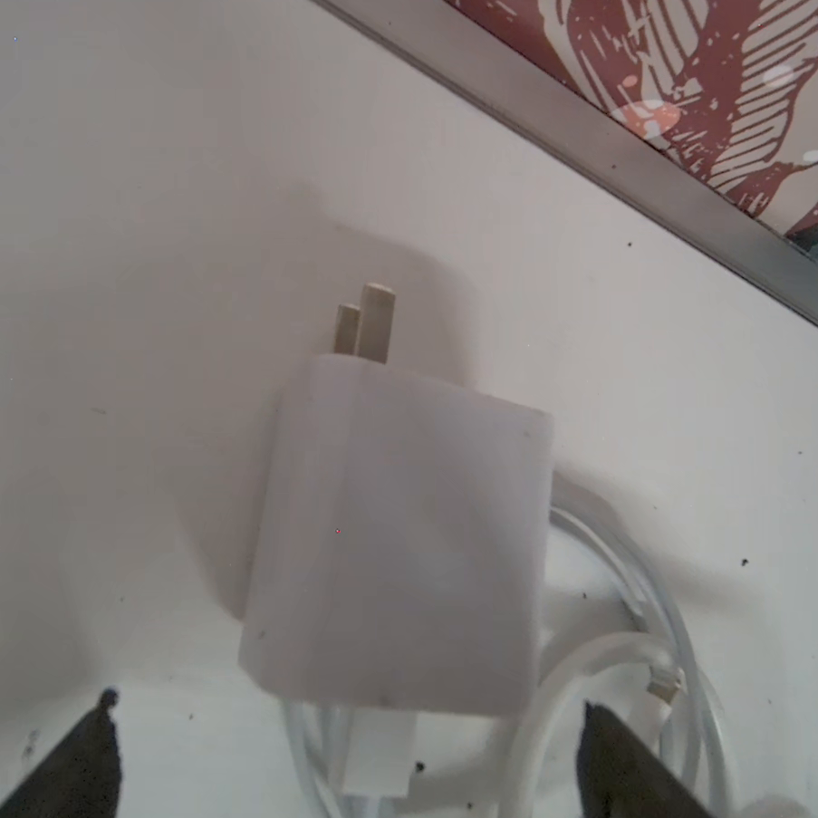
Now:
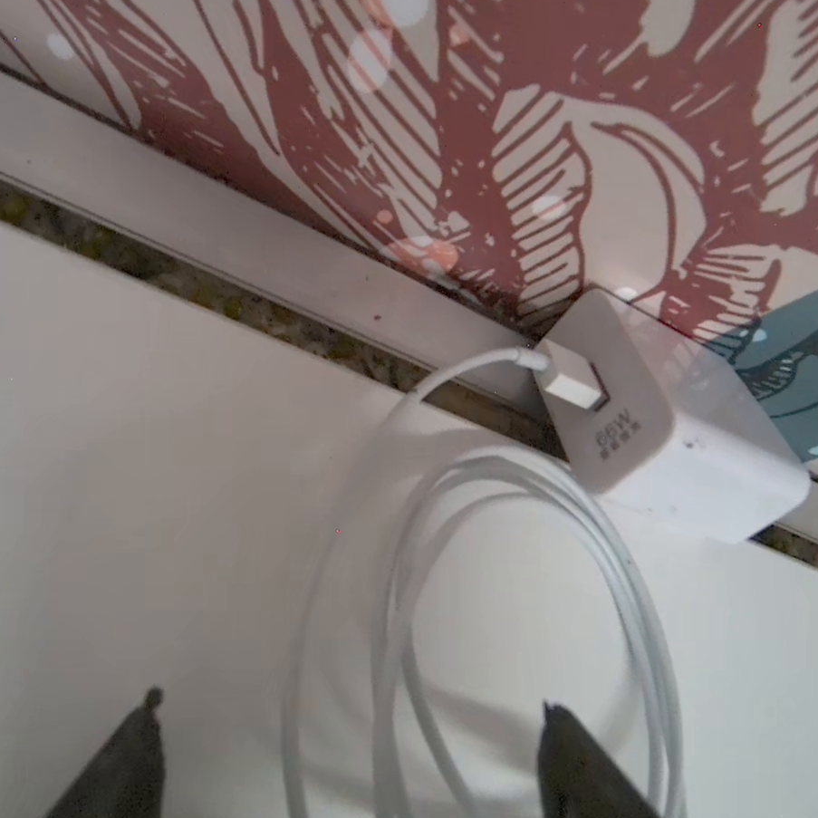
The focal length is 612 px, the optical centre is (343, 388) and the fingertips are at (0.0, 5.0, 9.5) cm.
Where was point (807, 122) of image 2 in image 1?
out of view
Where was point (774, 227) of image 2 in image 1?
out of view
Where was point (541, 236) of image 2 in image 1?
[760, 102]
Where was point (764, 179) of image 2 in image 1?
out of view
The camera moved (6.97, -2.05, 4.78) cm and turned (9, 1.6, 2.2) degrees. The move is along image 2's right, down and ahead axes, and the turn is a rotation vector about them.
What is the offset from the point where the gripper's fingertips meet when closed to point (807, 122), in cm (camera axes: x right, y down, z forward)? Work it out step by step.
Match in image 1: out of view, so can't triangulate
Estimated depth ≈ 11.5 cm
Right of the camera ≈ 8.7 cm
Down from the camera ≈ -4.7 cm
Offset = (right, down, depth) - fingertips = (8.7, -4.7, 11.5) - (0.0, 5.0, 9.5) = (8.7, -9.7, 2.0) cm
Would closing now pinch that exact spot? no
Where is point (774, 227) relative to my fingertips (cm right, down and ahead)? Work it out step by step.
Match in image 1: out of view, so can't triangulate
Estimated depth ≈ 13.9 cm
Right of the camera ≈ 9.8 cm
Down from the camera ≈ -3.4 cm
Offset = (right, down, depth) - fingertips = (9.8, -3.4, 13.9) - (0.0, 5.0, 9.5) = (9.8, -8.4, 4.4) cm
Would closing now pinch that exact spot? no
